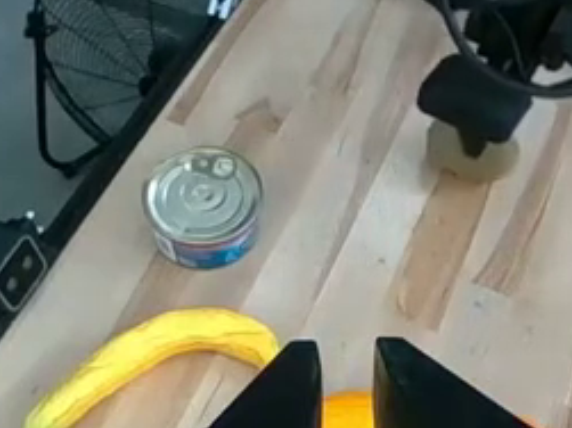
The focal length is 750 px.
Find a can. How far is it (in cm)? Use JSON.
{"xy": [206, 187], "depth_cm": 53.2}
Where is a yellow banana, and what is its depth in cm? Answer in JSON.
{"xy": [194, 328], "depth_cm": 48.4}
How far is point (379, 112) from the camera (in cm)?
62.7
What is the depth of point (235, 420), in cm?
7.8
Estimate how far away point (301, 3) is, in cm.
69.4
